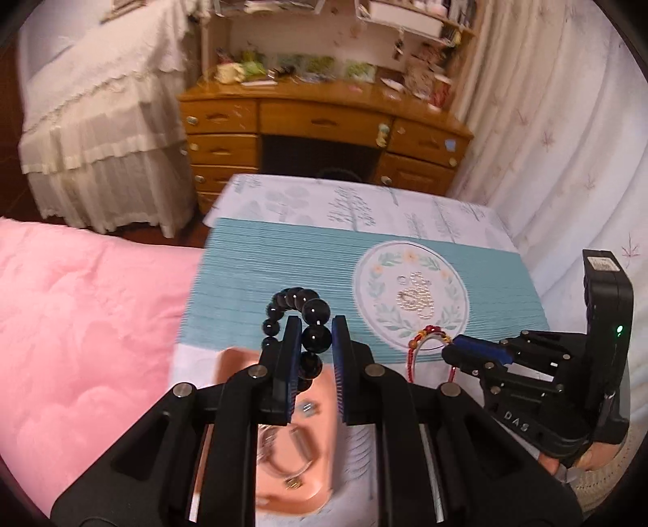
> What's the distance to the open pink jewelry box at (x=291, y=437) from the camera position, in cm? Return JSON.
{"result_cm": 21.7}
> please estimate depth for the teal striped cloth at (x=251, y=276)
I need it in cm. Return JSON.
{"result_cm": 34.7}
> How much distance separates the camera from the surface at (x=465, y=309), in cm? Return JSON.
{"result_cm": 34.9}
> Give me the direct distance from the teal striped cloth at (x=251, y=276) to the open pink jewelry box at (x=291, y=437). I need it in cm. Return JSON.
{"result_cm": 22.2}
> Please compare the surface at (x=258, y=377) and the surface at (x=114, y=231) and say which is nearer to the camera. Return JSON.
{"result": "surface at (x=258, y=377)"}
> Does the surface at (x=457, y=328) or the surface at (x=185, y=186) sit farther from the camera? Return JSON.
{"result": "surface at (x=185, y=186)"}
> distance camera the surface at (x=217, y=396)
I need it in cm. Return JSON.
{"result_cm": 6.6}
